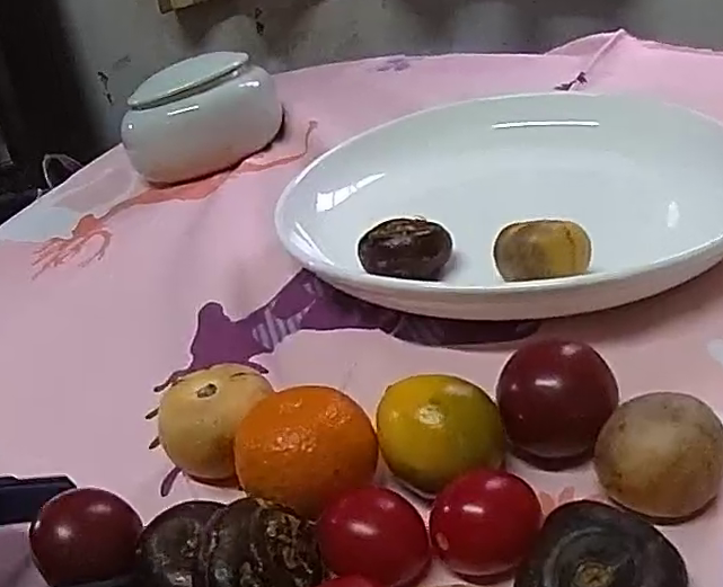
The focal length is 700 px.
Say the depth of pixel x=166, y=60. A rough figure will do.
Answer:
57 inches
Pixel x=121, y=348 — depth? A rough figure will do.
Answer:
14 inches
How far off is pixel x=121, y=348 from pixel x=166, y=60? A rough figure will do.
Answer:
49 inches
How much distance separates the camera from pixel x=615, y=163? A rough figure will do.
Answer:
15 inches
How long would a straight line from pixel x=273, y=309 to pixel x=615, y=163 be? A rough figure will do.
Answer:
8 inches
